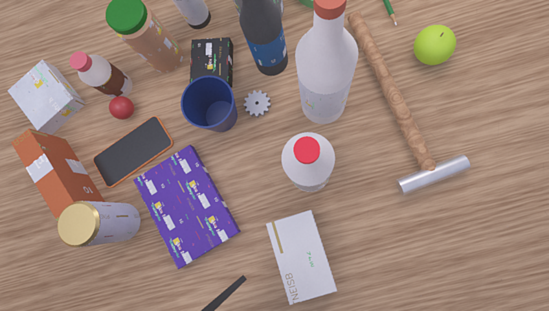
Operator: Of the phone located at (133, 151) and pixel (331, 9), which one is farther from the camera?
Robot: the phone located at (133, 151)
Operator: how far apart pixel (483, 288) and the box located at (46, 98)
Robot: about 809 mm
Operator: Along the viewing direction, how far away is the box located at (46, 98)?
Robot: about 618 mm
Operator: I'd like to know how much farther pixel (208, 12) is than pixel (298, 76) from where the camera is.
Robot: about 190 mm
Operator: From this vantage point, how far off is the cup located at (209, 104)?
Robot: about 606 mm
